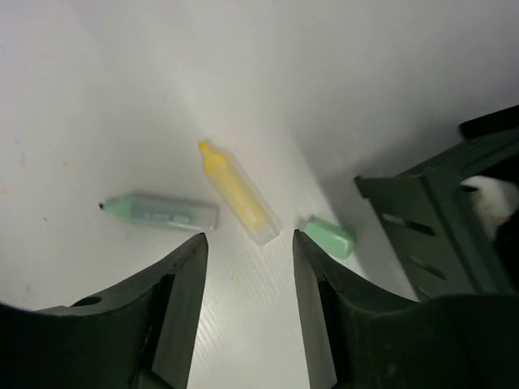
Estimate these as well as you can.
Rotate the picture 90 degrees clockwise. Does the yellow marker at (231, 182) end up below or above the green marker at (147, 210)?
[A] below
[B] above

A

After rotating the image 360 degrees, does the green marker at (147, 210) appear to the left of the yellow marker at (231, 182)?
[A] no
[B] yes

B

